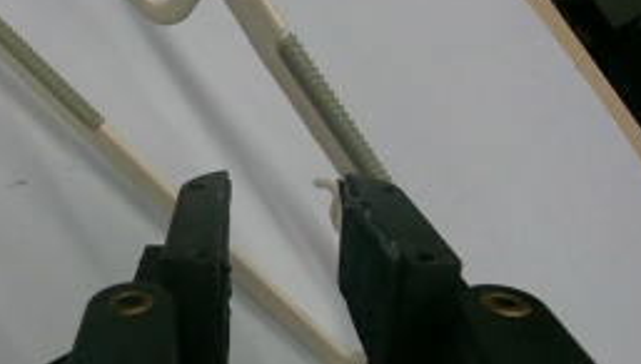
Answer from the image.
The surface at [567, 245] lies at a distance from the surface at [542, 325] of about 291 mm.
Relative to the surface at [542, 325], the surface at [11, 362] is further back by 81 mm.
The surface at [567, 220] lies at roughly 345 mm from the camera.
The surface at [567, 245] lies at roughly 336 mm from the camera.
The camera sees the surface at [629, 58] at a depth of 1025 mm.
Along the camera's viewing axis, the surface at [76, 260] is 172 mm out.
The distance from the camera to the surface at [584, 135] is 395 mm.
